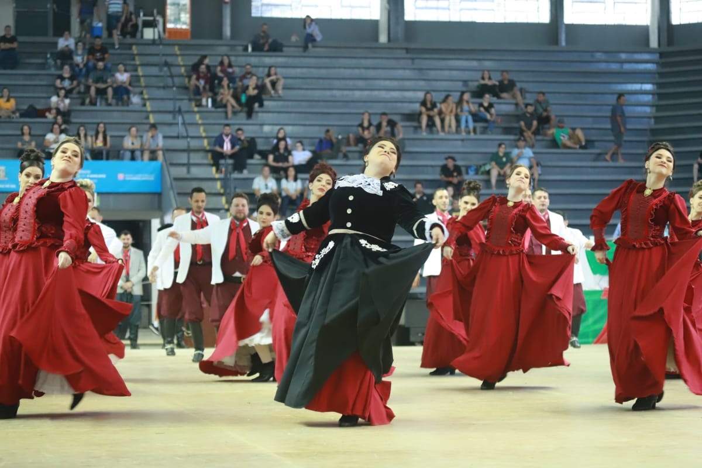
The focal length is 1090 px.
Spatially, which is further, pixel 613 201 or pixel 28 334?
pixel 613 201

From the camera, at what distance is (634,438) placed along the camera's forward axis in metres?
4.96

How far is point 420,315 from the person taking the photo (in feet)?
48.7

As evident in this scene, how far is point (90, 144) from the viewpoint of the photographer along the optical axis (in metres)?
18.8

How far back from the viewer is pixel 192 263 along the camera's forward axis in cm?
1109

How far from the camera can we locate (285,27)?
87.6 ft

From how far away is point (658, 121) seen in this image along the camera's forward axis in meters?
24.3

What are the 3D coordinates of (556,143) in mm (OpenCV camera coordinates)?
(4277, -1892, 22656)

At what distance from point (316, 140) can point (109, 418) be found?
15.9 m

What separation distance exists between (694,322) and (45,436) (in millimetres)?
3930

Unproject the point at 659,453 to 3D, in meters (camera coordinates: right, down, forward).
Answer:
(1.26, 0.90, 4.45)

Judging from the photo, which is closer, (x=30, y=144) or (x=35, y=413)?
(x=35, y=413)

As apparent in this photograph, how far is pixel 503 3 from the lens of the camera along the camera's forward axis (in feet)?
90.8

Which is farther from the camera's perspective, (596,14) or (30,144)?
(596,14)

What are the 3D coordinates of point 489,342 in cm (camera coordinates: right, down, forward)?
(99, 78, 778)

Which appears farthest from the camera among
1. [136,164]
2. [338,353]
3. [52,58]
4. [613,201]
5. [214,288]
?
[52,58]

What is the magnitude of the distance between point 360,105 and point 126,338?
8536mm

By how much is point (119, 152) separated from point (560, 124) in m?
9.25

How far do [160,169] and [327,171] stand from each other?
1123 cm

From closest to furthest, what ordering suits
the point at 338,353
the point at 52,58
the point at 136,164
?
the point at 338,353, the point at 136,164, the point at 52,58

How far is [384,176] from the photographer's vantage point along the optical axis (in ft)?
19.0

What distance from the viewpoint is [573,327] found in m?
13.1

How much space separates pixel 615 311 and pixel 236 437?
8.69 feet
